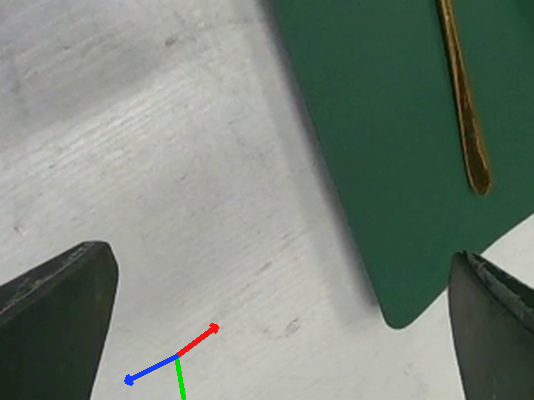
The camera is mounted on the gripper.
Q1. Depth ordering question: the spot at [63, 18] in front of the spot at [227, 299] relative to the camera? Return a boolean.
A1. True

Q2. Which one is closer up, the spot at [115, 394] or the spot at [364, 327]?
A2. spot at [115, 394]

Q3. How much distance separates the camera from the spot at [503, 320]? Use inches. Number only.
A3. 4.3

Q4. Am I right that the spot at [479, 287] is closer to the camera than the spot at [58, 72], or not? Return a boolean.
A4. True

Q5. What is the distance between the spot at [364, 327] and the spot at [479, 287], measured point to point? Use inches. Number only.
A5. 7.3

